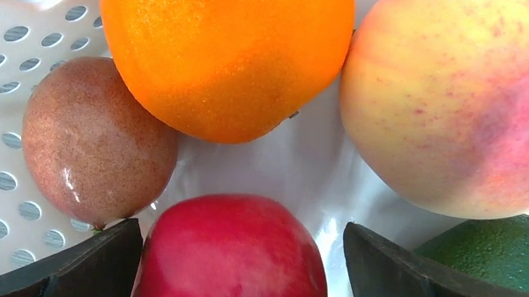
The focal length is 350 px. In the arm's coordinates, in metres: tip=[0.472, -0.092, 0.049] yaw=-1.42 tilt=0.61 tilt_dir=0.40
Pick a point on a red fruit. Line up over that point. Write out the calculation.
Red fruit: pixel (229, 284)
Where the gripper would land: (242, 227)
Error right in the image: about 0.005 m, ignoring height (the point only appears left of the landing spot because of the viewpoint)
Error up in the image: about 0.001 m
Image right, in the arm's axes = (cos(yaw), sin(yaw)) = (cos(-1.42), sin(-1.42)) = (0.150, -0.989)
Image up, in the arm's axes = (-sin(yaw), cos(yaw)) = (0.989, 0.150)
Move = error right * image right + error up * image up = 0.005 * (0.150, -0.989) + 0.001 * (0.989, 0.150) = (0.002, -0.005) m
Goal = tip + move = (0.472, -0.092) + (0.002, -0.005) = (0.474, -0.097) m
Distance to move = sqrt(0.002^2 + (-0.005)^2) = 0.005 m
Lined up before the move (within 0.02 m)? 0.005 < 0.02, so yes
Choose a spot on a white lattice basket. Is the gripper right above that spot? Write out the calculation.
White lattice basket: pixel (9, 107)
Where the gripper would land: (242, 227)
Error right in the image: about -0.097 m
Error up in the image: about 0.049 m
Image right, in the arm's axes = (cos(yaw), sin(yaw)) = (cos(-1.42), sin(-1.42)) = (0.150, -0.989)
Image up, in the arm's axes = (-sin(yaw), cos(yaw)) = (0.989, 0.150)
Move = error right * image right + error up * image up = -0.097 * (0.150, -0.989) + 0.049 * (0.989, 0.150) = (0.034, 0.103) m
Goal = tip + move = (0.472, -0.092) + (0.034, 0.103) = (0.506, 0.011) m
Distance to move = sqrt(0.034^2 + 0.103^2) = 0.108 m
Lined up (within 0.02 m)? 0.108 >= 0.02, so no
